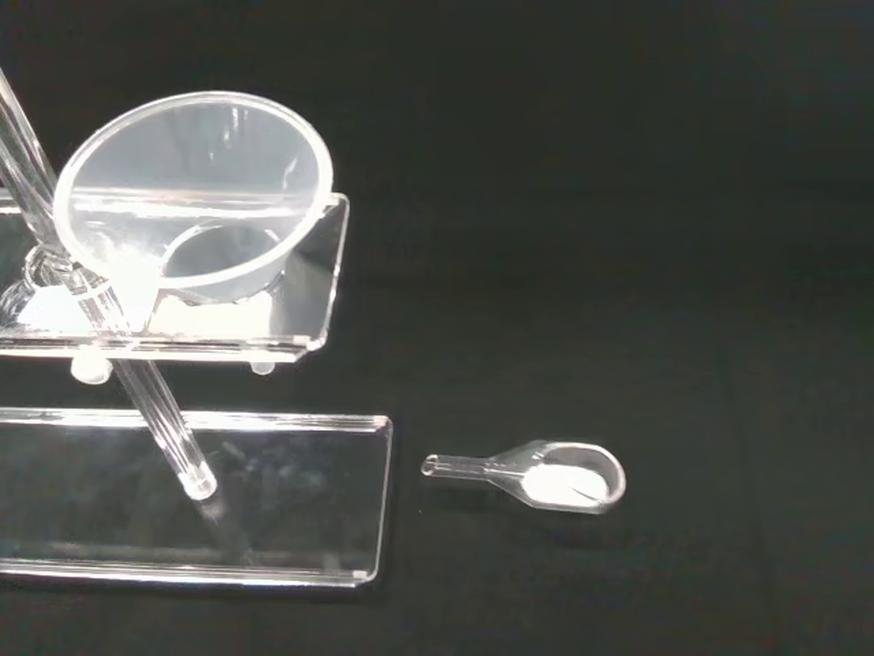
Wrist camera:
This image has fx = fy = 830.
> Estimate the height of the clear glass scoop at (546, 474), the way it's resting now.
1.9 cm
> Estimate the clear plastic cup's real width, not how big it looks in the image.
8.9 cm
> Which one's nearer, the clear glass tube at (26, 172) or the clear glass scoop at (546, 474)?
The clear glass tube
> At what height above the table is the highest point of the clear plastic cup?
22.4 cm
